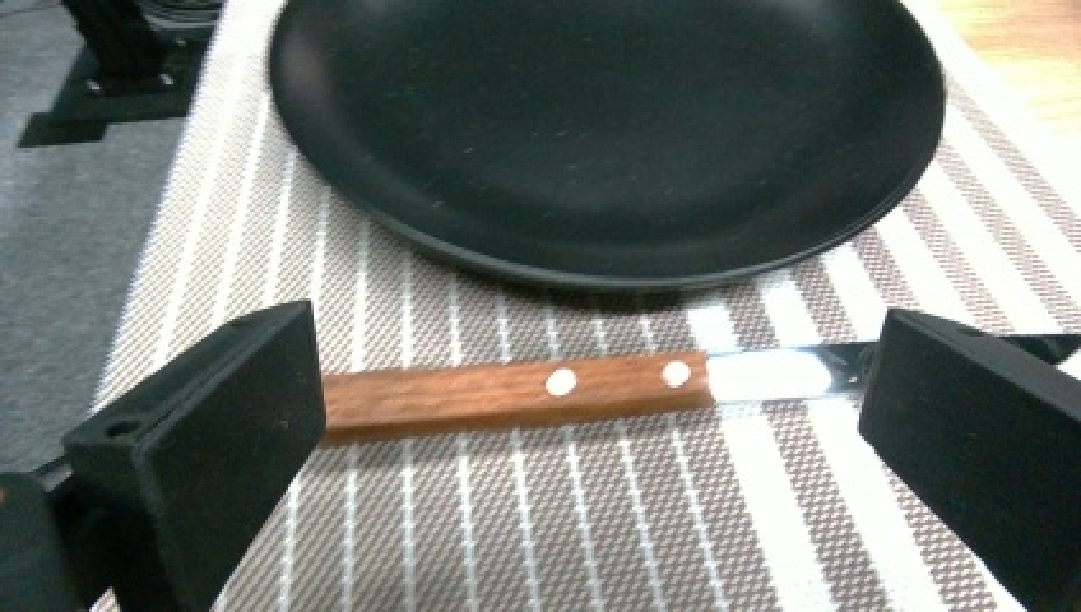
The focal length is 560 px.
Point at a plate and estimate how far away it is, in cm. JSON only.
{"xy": [613, 116], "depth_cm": 19.0}
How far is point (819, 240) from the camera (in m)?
0.134
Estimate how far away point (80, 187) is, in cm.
101.1
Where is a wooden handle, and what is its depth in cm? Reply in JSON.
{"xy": [511, 388], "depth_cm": 12.9}
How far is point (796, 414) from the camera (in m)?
0.139
